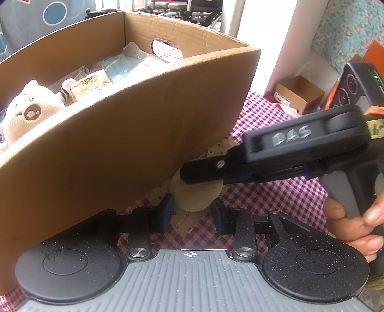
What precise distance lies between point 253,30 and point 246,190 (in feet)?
2.911

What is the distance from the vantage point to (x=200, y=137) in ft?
0.521

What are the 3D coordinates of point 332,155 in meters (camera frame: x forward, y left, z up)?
(0.091, -0.091, 0.002)

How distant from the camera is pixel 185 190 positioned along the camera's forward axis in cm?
15.8

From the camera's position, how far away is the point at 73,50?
0.214 m

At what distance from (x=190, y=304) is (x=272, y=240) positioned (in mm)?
55

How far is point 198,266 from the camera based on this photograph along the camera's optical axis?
54 mm

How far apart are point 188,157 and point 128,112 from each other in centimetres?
9.4

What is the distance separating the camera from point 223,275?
4.8 cm

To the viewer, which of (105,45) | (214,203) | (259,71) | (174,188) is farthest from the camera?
(259,71)

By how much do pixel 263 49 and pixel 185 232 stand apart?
2.968 feet

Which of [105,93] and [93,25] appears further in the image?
[93,25]

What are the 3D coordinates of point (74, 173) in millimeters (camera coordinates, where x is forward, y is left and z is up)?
(78, 60, -8)

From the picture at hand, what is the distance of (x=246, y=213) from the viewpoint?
0.310 ft

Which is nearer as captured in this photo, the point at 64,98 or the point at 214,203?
the point at 214,203

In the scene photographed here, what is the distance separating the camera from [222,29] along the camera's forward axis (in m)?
0.861

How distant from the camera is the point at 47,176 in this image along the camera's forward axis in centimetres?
6.4

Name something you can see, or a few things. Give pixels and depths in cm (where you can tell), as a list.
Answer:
- large open cardboard box [125,134]: 9.0 cm
- cream plush bear [31,112]
- oval hand-hole [166,50]: 22.2 cm
- small open carton [299,92]
